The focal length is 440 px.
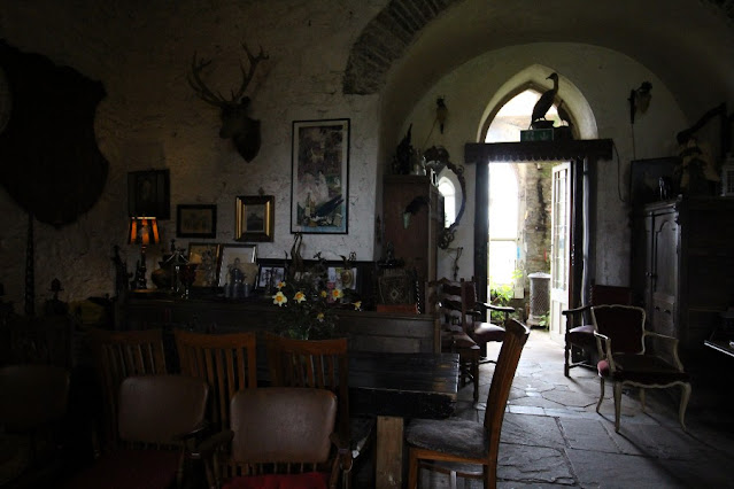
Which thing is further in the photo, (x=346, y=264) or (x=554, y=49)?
(x=554, y=49)

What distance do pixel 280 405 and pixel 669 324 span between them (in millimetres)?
4606

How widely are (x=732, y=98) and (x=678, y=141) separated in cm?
69

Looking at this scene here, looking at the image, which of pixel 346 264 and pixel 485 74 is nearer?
pixel 346 264

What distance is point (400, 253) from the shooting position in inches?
205

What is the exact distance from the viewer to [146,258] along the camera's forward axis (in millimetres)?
5500

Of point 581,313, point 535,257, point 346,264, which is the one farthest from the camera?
point 535,257

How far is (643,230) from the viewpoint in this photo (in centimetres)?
552

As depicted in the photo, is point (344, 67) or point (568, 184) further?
point (568, 184)

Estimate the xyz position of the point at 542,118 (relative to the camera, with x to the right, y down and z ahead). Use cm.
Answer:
(245, -176, 619)

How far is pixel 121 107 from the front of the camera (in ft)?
17.7

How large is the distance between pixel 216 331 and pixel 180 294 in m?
1.84

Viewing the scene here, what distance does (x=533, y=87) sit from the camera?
6.59m

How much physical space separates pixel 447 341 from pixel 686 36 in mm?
4284

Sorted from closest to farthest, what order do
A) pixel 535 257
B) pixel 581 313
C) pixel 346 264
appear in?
pixel 346 264 → pixel 581 313 → pixel 535 257

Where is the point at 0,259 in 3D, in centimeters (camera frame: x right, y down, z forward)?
(-345, 15, 418)

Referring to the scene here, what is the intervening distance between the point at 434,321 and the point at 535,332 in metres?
5.96

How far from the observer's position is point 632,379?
3752 mm

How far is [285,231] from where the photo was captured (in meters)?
5.00

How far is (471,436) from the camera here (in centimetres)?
233

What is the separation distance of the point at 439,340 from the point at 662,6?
4.47 m

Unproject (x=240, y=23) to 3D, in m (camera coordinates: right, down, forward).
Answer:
(-1.46, -2.55, 5.12)

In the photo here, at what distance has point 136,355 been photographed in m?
2.37
